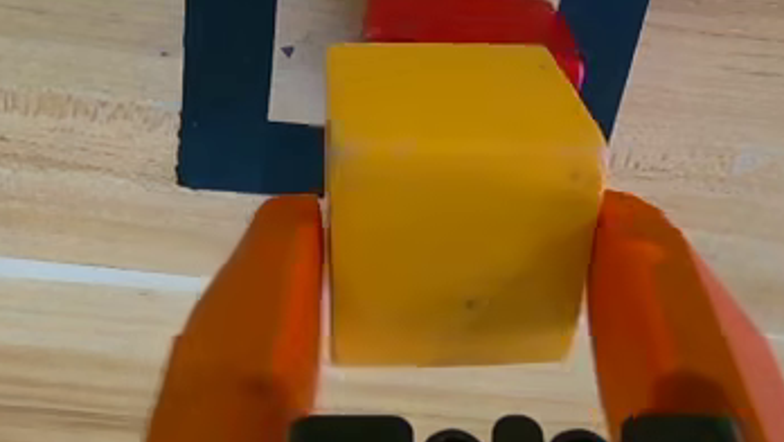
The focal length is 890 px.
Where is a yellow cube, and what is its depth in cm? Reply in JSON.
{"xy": [451, 204], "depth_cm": 12.9}
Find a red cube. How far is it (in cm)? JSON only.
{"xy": [462, 16], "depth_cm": 18.4}
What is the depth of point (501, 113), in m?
0.134
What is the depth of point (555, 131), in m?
0.130
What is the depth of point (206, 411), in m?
0.098
